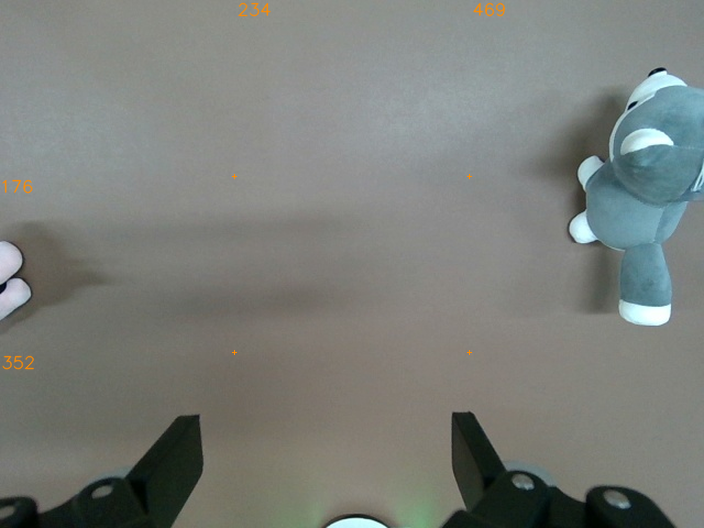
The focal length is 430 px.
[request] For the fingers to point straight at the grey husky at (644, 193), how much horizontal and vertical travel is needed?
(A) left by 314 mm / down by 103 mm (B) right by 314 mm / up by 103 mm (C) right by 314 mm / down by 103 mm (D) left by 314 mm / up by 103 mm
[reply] B
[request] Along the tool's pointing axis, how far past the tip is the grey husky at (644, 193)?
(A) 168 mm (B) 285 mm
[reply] B
